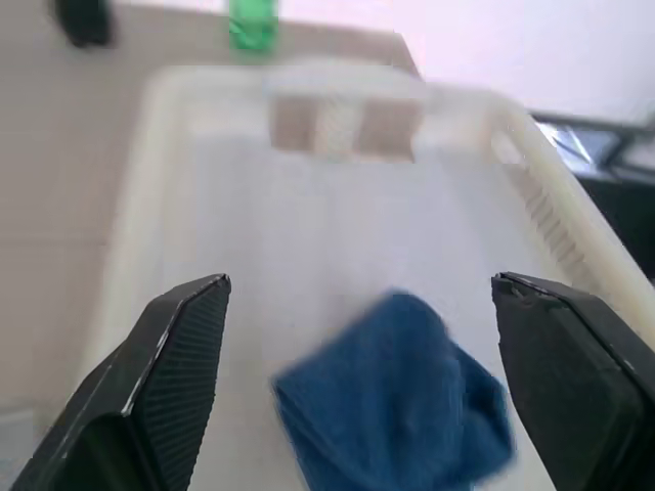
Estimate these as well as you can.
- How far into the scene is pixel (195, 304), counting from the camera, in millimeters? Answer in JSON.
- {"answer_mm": 78}
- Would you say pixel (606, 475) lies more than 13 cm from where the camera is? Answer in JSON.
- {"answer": false}
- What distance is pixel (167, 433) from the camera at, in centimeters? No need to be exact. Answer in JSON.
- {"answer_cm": 6}
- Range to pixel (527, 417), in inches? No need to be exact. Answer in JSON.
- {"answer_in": 3}
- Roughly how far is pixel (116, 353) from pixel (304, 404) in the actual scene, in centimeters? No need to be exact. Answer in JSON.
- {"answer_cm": 12}
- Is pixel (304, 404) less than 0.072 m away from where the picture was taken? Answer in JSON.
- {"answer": false}
